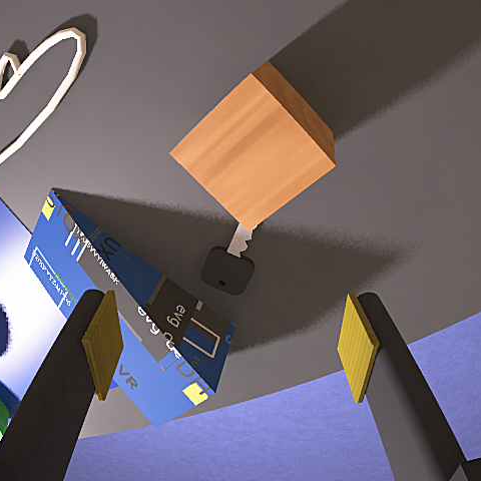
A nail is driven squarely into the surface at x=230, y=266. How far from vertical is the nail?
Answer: about 0 degrees
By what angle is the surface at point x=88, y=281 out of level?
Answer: about 21 degrees
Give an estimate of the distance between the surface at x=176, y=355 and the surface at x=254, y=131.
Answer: about 12.2 centimetres
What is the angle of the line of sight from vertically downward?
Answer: about 34 degrees
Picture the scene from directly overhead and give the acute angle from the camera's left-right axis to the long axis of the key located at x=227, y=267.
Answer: about 69 degrees
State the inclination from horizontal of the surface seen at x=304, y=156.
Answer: about 0 degrees
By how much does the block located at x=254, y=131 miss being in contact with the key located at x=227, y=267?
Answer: about 1.4 centimetres
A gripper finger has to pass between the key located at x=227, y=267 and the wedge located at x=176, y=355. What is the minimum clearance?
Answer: about 1.6 centimetres
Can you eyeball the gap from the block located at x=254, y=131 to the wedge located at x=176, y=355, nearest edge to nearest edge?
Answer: about 8.1 centimetres
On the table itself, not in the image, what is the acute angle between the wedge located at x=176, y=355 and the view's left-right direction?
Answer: about 37 degrees
